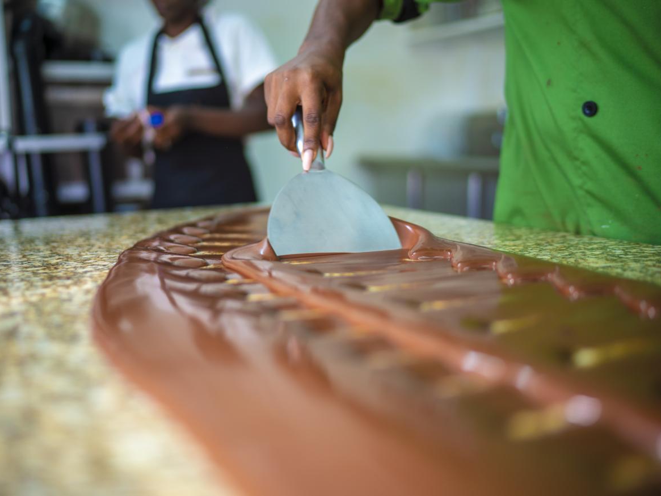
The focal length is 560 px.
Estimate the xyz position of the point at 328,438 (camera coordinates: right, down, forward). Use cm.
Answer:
(0, 12, 35)

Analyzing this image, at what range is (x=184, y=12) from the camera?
2.29 m

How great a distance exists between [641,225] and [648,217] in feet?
0.06

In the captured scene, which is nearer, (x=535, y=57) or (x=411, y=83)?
(x=535, y=57)

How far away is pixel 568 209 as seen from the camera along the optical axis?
1244mm

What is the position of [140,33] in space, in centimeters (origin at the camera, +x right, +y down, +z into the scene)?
(-114, -129, 337)

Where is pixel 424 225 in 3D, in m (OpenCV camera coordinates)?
(0.21, -0.05, 1.28)

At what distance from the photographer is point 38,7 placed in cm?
272

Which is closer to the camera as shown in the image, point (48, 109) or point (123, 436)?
point (123, 436)

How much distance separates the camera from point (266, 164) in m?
3.80

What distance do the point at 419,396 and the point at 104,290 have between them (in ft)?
1.44

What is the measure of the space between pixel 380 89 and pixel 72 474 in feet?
13.9

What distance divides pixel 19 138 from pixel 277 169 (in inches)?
63.0

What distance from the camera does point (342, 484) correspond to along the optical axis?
12.3 inches

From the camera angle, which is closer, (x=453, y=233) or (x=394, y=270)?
(x=394, y=270)

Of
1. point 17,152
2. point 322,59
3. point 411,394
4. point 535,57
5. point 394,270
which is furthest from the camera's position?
point 17,152

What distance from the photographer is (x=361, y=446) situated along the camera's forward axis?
0.35 metres

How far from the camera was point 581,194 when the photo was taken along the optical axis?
1191 mm

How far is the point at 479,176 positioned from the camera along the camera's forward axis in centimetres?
319

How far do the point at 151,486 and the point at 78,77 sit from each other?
307 cm

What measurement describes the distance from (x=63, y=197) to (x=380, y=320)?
2908mm

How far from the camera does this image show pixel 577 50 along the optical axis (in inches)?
45.5

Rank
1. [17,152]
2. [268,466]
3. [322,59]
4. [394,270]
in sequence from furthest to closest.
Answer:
[17,152] → [322,59] → [394,270] → [268,466]
